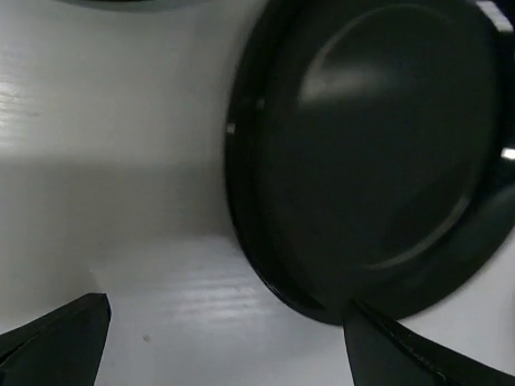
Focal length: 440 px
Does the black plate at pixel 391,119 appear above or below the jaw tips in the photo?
above
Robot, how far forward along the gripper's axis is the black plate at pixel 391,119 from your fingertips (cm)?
7.1 centimetres
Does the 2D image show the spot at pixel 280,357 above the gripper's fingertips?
no
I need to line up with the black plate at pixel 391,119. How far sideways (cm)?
right: 6.5 centimetres
